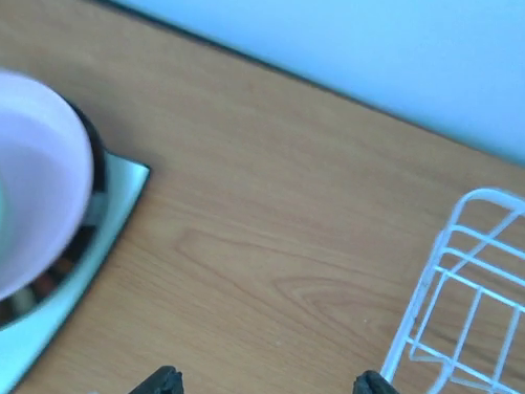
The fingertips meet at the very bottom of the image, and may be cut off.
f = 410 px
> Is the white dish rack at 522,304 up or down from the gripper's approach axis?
down
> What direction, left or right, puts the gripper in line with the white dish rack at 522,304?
right
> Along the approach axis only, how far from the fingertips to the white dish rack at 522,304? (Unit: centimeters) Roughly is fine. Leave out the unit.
20
